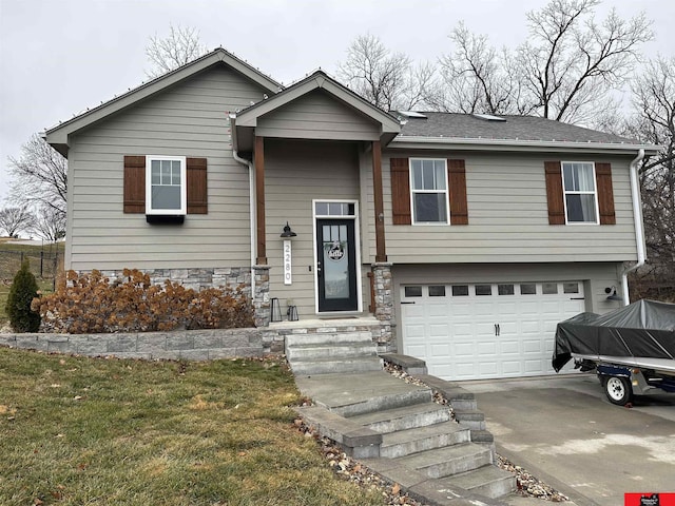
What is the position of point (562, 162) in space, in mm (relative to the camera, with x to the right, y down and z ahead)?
(5053, -2024, 10133)

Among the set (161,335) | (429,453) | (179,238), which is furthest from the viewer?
(179,238)

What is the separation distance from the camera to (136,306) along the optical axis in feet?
24.2

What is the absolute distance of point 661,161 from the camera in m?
18.2

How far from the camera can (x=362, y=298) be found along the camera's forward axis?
360 inches

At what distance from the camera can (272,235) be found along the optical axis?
351 inches

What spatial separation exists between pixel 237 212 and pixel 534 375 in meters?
7.48

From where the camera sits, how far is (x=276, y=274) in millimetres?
8859

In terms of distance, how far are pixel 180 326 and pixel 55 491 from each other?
4.81 meters

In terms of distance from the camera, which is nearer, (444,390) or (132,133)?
(444,390)

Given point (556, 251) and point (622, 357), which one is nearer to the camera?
point (622, 357)

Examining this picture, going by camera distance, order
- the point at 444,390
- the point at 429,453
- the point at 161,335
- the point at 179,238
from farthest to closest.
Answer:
1. the point at 179,238
2. the point at 161,335
3. the point at 444,390
4. the point at 429,453

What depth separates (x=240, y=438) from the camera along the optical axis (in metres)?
3.92

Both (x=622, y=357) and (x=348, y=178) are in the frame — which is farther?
(x=348, y=178)

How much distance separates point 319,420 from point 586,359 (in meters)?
6.56

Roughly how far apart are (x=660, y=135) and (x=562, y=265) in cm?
1521

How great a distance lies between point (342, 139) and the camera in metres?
8.15

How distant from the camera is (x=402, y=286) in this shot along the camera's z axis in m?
9.73

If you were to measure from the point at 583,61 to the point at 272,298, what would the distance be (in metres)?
21.1

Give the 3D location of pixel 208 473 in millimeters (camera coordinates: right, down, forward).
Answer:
(-925, 1582, 3232)

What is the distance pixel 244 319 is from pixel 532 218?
646 cm

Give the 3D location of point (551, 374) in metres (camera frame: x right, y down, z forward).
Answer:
(4.88, 2.78, 10.31)

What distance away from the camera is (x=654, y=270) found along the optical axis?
17.3 meters
